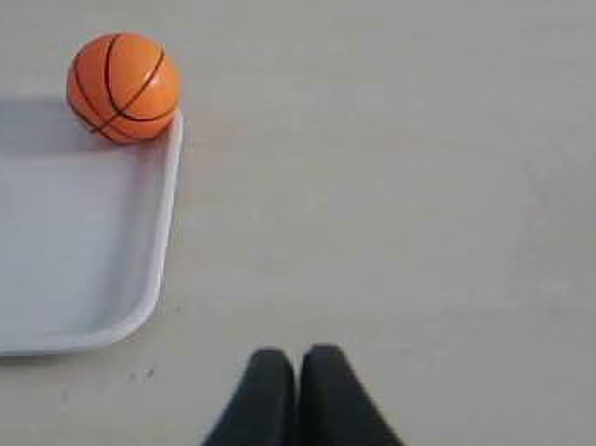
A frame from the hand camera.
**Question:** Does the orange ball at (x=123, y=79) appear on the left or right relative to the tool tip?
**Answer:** left

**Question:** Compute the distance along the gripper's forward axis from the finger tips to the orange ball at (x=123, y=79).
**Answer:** 31.5 centimeters

